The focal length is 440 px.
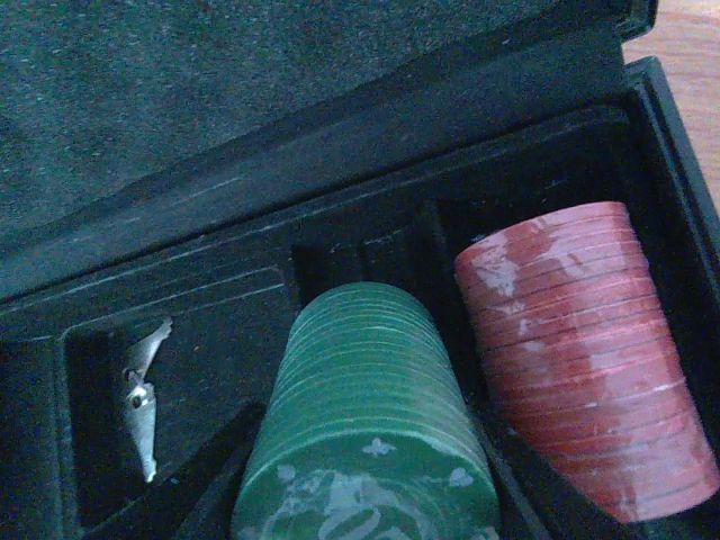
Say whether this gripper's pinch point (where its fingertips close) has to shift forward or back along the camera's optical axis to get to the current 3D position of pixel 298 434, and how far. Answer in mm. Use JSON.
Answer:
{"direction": "back", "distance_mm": 30}

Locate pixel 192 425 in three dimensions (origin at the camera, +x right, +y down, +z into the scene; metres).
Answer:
(-0.059, 0.055, 0.153)

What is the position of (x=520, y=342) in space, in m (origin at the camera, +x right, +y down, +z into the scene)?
(0.031, 0.014, 0.084)

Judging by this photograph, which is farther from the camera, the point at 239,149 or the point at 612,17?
the point at 239,149

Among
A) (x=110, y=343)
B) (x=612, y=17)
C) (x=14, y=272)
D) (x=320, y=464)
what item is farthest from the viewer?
(x=110, y=343)

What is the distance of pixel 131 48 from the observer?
0.308 ft

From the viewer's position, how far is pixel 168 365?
0.527 ft

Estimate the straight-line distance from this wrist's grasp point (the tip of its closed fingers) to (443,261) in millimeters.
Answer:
42

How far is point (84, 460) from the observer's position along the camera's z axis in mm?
153

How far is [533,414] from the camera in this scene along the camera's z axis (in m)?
0.08

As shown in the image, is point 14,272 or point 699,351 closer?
point 699,351

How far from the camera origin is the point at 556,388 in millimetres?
79

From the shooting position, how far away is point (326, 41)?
94mm

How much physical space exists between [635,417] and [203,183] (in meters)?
0.11

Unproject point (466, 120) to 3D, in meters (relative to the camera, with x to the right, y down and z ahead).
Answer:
(0.023, -0.033, 0.098)

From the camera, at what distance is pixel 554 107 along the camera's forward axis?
9.3cm

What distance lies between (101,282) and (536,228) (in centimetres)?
12.8

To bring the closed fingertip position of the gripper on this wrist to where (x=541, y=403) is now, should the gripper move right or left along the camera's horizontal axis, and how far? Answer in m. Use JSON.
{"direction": "right", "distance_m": 0.032}

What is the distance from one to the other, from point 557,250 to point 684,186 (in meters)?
0.03

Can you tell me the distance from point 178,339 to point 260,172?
8.0cm

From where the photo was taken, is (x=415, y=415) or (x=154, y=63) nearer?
(x=415, y=415)

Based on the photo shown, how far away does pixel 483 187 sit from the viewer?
0.11 m

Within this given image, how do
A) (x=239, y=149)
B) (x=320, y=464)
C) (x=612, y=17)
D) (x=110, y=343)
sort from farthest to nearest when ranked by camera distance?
1. (x=110, y=343)
2. (x=239, y=149)
3. (x=612, y=17)
4. (x=320, y=464)

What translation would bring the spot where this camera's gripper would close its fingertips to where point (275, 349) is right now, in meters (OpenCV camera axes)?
(-0.029, -0.008, 0.050)

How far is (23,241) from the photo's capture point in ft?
0.46

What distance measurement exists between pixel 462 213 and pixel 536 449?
0.06m

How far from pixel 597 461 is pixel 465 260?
0.04 meters
